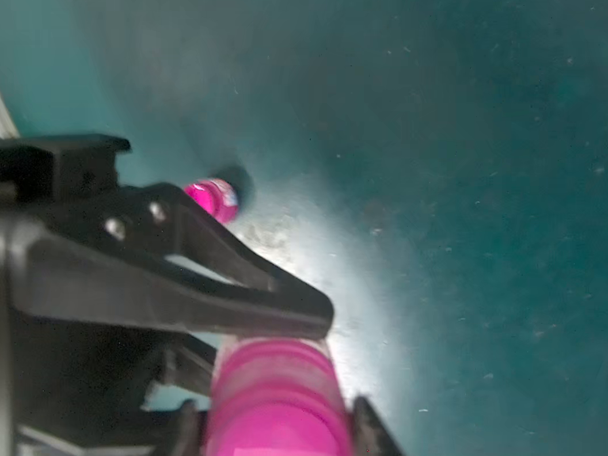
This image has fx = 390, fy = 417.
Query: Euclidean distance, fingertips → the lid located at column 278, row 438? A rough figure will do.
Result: About 0.01 m.
